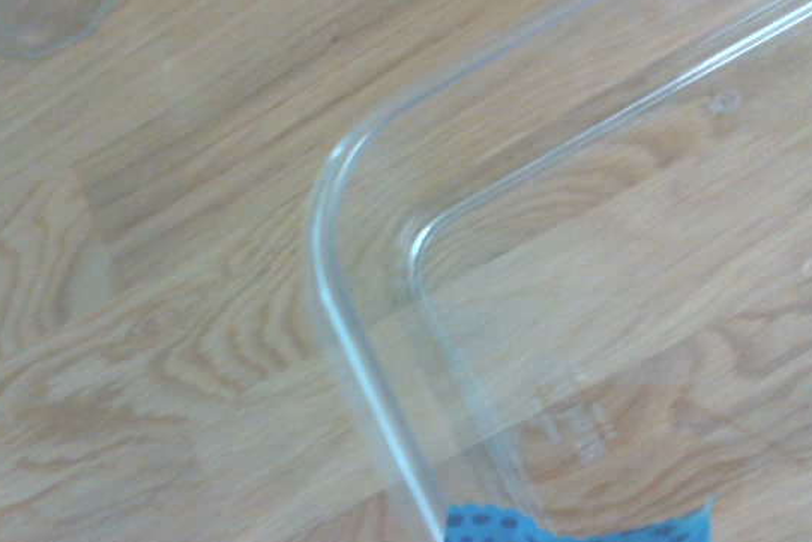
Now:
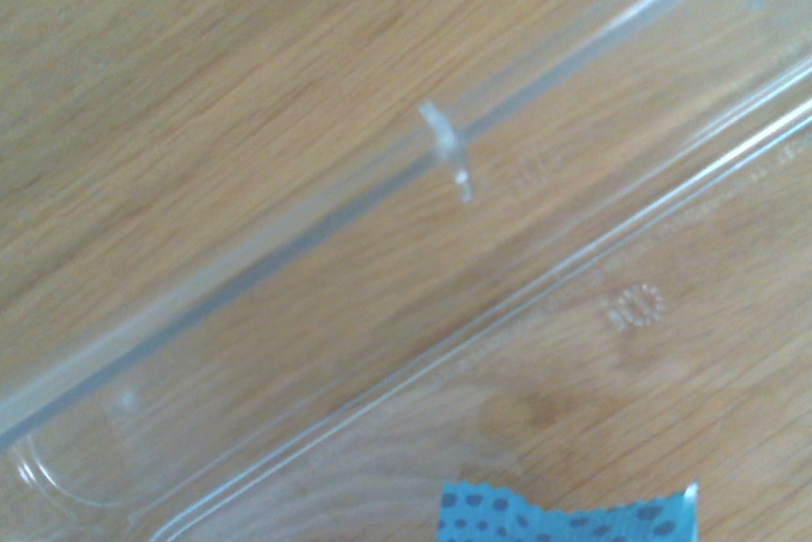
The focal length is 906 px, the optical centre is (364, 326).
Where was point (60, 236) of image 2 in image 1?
[393, 53]
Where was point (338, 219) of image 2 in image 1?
[560, 51]
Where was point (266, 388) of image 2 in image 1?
[509, 146]
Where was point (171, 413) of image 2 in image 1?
[451, 158]
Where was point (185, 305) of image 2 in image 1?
[464, 96]
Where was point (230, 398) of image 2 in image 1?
[487, 151]
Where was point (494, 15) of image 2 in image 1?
out of view
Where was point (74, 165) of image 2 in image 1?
[404, 12]
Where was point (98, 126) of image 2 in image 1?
out of view
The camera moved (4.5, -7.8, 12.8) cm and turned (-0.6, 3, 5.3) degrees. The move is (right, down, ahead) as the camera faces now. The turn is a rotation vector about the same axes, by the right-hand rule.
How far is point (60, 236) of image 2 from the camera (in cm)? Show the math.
Same point in image 1: (393, 53)
Lens distortion: small
Without the rotation = (393, 53) rotated by (0.6, -3, -5.3) degrees = (320, 43)
Disparity in x = 320 − 60 = 260 px
Pixels from centre = 320 − 364 = -44 px
Depth = (focal length × move right − pixels from centre × move ahead) ÷ disparity = (906 × 4.5 − (-44) × 12.8) ÷ 260 = (4077 − (-563.2)) ÷ 260 = 4640.2 ÷ 260 = 17.8 cm
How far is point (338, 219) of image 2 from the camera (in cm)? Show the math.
Same point in image 1: (560, 51)
Lens distortion: small
Without the rotation = (560, 51) rotated by (0.6, -3, -5.3) degrees = (485, 29)
Disparity in y = 29 − 219 = -190 px
Pixels from centre = 29 − 326 = -297 px
Depth = (focal length × move down − pixels from centre × move ahead) ÷ disparity = (906 × (-7.8) − (-297) × 12.8) ÷ (-190) = (-7066.8 − (-3801.6)) ÷ (-190) = -3265.2 ÷ (-190) = 17.2 cm
